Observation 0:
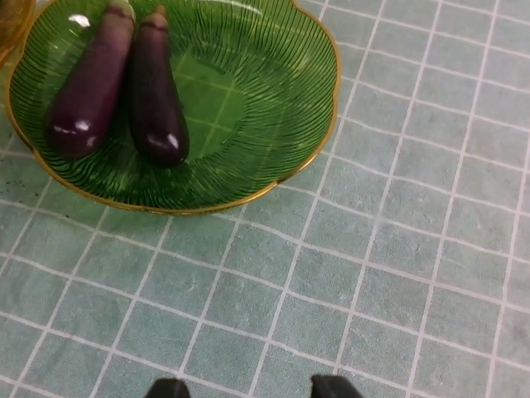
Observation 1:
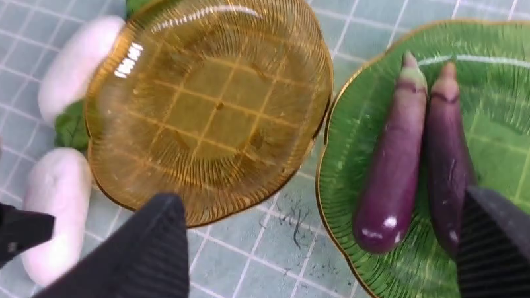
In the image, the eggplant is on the right.
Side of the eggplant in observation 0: left.
